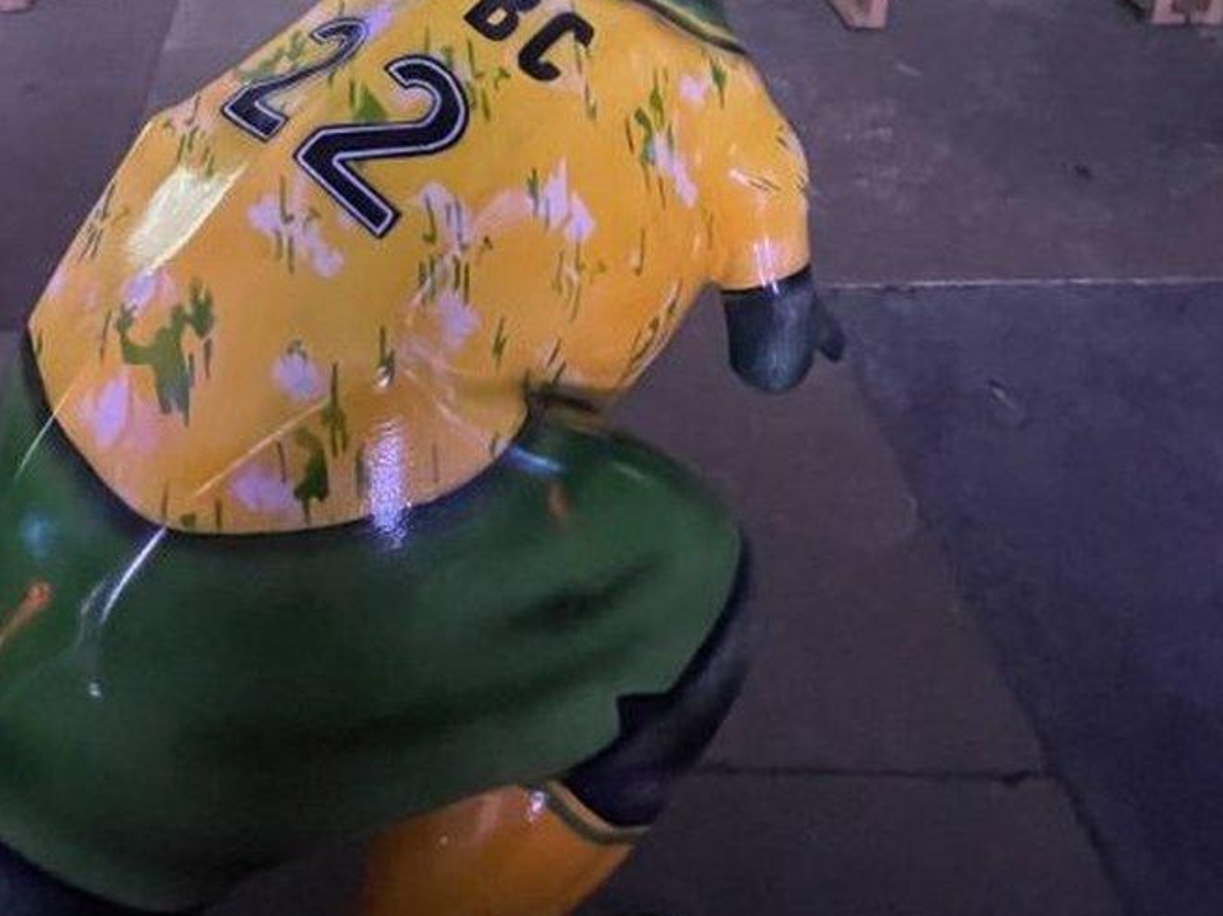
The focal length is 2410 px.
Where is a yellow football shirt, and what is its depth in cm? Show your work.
Position in the image: (414, 227)
Endpoints: (71, 434), (733, 42)
Apparent span = √((733 − 71)² + (434 − 42)²) = 769 px
True span ≈ 49.5 cm
Distance from the camera = focal length × true span ÷ apparent span = 2410 × 49.5 ÷ 769 = 155.1 cm
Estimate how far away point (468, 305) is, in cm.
152.6
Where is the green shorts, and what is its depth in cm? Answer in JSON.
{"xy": [288, 653], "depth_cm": 150.3}
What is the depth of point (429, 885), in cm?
161.2
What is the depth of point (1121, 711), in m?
2.206
